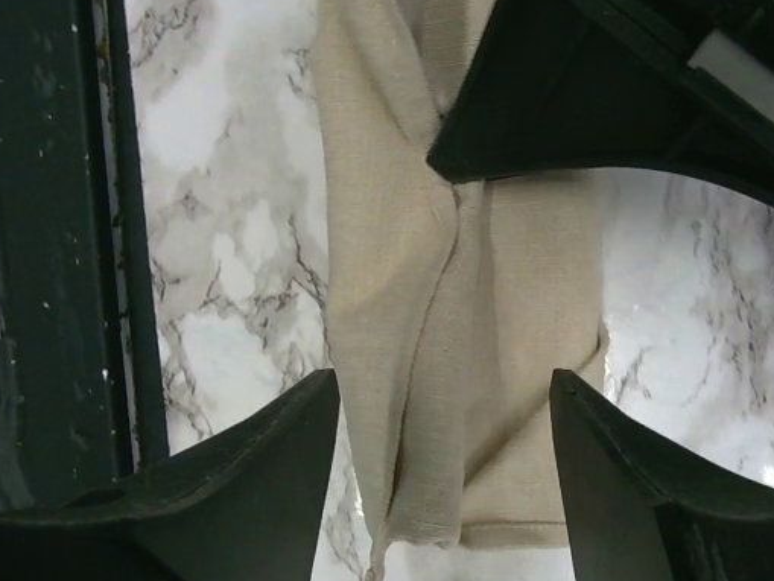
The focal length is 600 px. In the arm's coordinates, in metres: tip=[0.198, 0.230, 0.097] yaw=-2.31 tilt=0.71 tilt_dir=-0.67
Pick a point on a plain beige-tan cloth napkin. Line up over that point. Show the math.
Plain beige-tan cloth napkin: pixel (464, 295)
Going straight down, the gripper lands at: (462, 326)
Offset right in the picture: about 0.001 m
Offset up in the picture: about 0.011 m
Picture right, in the arm's axes = (cos(yaw), sin(yaw)) = (cos(-2.31), sin(-2.31)) = (-0.674, -0.739)
Picture up, in the arm's axes = (-sin(yaw), cos(yaw)) = (0.739, -0.674)
Move = offset right * picture right + offset up * picture up = 0.001 * (-0.674, -0.739) + 0.011 * (0.739, -0.674) = (0.007, -0.008) m
New position = tip + move = (0.198, 0.230) + (0.007, -0.008) = (0.205, 0.222) m
Length of the move = sqrt(0.007^2 + (-0.008)^2) = 0.011 m
Lined up before moving (within 0.02 m)? 0.011 < 0.02, so yes
